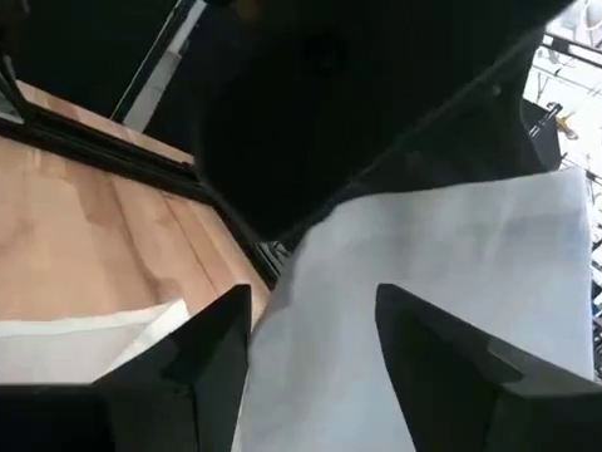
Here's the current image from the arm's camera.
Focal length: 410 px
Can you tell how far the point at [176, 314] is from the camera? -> 14.2 inches
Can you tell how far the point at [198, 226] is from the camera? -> 21.4 inches
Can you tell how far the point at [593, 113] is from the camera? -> 131.1 inches
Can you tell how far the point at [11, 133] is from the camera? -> 16.1 inches
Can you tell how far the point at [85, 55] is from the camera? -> 44.7 inches
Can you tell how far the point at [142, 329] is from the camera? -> 12.4 inches
